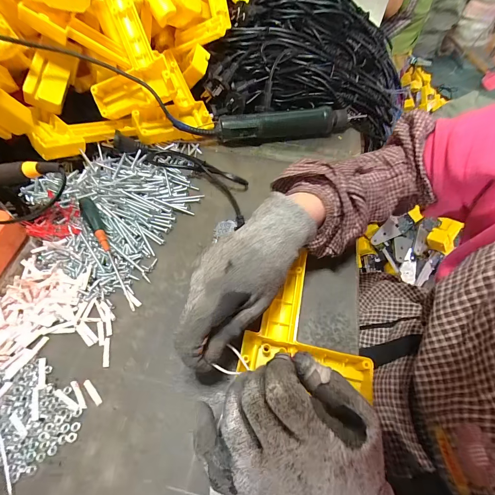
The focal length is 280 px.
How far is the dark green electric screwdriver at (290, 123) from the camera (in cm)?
45.7
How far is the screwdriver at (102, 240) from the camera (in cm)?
32.0
